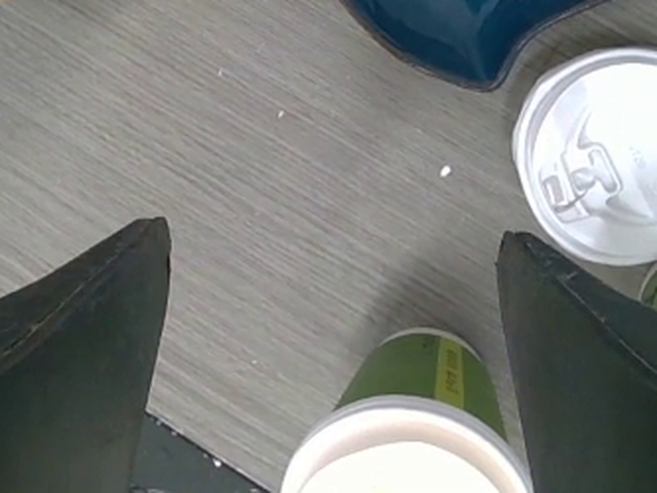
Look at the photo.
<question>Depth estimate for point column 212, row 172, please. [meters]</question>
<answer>I'd say 0.371 meters.</answer>
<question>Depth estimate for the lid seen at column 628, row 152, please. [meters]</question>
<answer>I'd say 0.305 meters.</answer>
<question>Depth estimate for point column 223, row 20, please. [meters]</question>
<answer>I'd say 0.350 meters.</answer>
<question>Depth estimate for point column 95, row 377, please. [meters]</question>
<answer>I'd say 0.111 meters.</answer>
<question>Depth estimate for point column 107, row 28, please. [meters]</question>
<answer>I'd say 0.361 meters.</answer>
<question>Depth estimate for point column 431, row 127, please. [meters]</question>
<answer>I'd say 0.346 meters.</answer>
